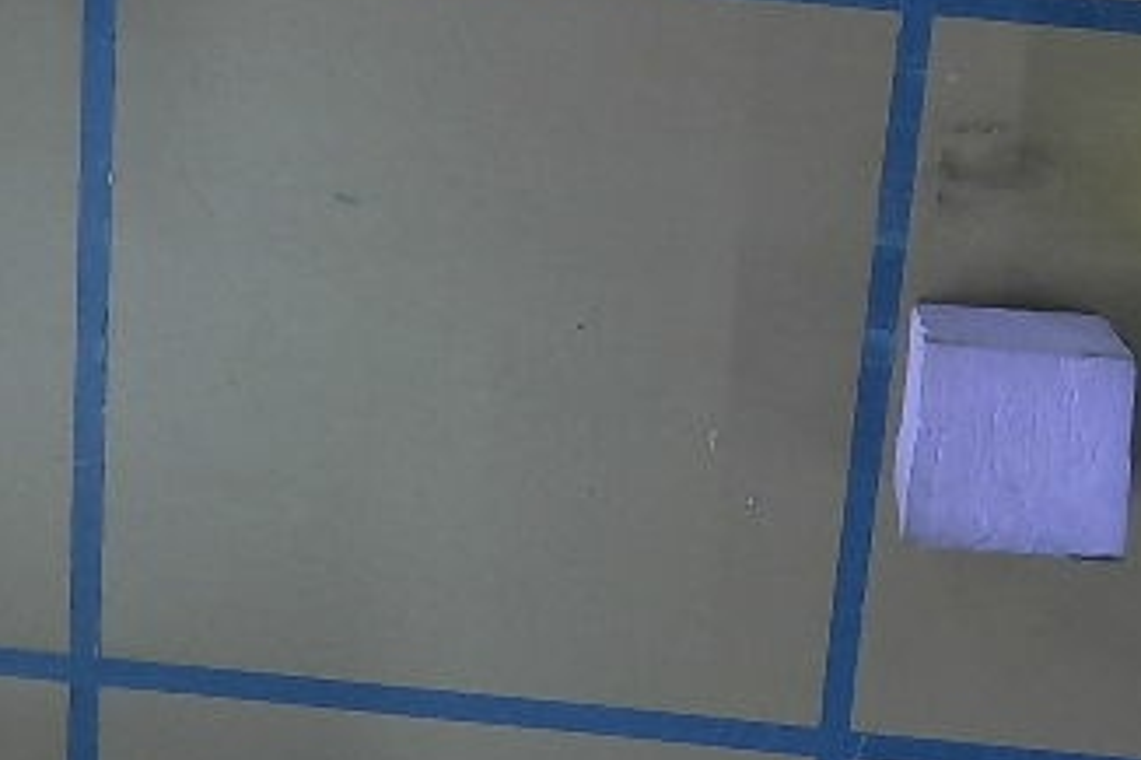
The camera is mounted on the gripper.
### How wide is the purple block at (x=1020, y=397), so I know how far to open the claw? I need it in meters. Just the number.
0.062

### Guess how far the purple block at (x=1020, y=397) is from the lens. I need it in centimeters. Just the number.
43.8

